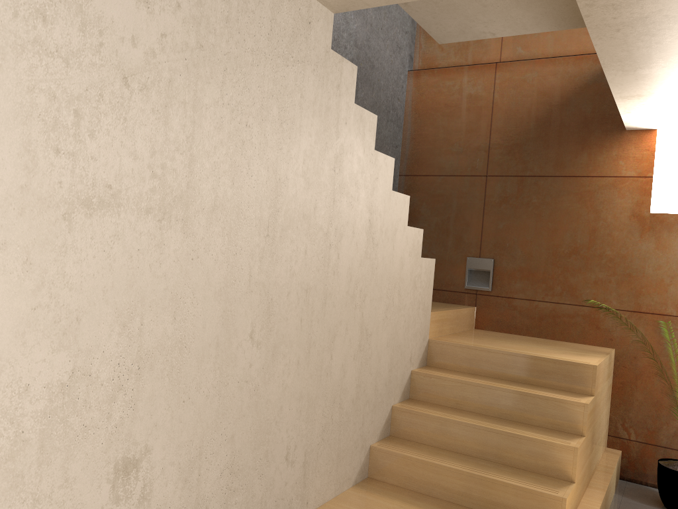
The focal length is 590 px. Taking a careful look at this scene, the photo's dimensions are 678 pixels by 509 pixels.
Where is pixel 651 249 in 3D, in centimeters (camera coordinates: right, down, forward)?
(223, -4, 419)

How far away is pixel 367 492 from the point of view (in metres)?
3.10

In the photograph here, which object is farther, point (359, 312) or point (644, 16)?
point (359, 312)

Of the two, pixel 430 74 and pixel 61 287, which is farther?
pixel 430 74

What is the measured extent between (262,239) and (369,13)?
2.92 metres

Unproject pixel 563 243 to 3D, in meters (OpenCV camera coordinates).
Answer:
(1.71, -0.08, 4.49)

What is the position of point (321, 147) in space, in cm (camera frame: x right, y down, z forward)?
(-8, -48, 265)

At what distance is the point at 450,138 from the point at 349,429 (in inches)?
112

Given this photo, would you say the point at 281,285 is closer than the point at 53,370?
No

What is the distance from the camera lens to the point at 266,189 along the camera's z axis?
233 cm

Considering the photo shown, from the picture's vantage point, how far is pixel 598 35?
8.69ft

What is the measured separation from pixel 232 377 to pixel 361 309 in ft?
3.35

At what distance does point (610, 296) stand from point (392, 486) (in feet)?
7.35

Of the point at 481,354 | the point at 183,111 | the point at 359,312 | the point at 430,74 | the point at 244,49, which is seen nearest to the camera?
the point at 183,111

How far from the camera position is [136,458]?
1868 mm

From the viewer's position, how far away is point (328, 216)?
2.74m

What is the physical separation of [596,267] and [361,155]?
7.71 ft

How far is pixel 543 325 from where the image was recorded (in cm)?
454

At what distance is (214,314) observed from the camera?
2.13 meters

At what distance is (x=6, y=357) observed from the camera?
4.86 ft

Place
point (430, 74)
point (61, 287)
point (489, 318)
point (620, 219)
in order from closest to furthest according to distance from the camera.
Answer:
point (61, 287) → point (620, 219) → point (489, 318) → point (430, 74)

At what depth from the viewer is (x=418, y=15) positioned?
332cm

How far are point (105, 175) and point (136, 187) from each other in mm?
112
